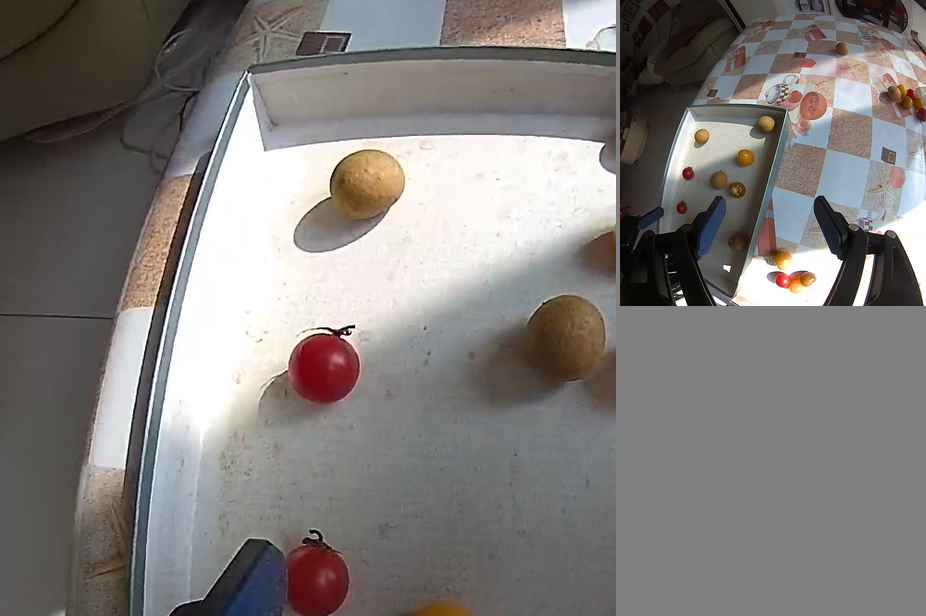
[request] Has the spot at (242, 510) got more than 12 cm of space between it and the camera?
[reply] Yes
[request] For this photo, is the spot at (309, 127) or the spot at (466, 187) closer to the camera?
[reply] The spot at (466, 187)
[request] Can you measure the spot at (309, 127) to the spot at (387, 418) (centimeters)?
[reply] 13.9 cm
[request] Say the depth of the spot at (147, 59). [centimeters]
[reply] 99.0 cm
